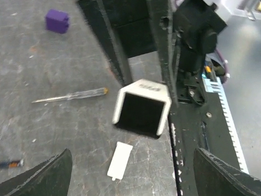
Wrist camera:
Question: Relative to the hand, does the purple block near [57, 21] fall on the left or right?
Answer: Left.

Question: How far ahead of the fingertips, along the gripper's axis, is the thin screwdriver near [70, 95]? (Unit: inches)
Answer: 9.2 inches.

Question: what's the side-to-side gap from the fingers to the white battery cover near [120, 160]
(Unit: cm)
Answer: 1.9 centimetres left.

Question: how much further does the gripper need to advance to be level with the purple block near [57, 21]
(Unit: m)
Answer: 0.403 metres.

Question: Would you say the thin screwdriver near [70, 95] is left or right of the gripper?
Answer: Left.

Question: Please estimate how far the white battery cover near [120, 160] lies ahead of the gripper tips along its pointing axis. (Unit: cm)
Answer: 11.5 centimetres.

